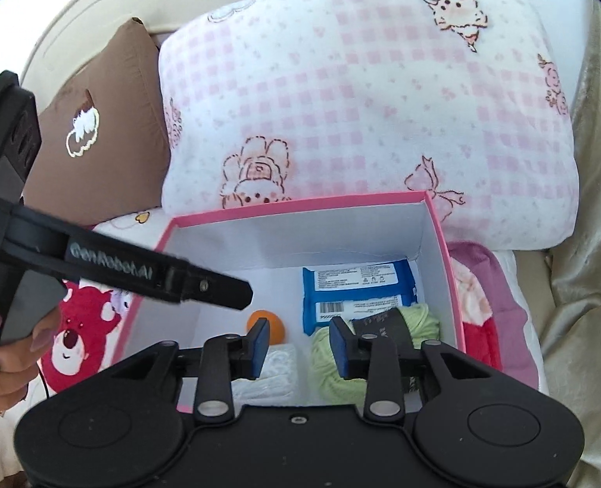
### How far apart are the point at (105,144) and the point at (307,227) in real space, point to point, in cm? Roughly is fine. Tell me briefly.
39 cm

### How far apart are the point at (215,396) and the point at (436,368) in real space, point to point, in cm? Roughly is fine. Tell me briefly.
6 cm

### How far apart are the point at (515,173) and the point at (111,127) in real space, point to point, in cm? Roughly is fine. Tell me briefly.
57 cm

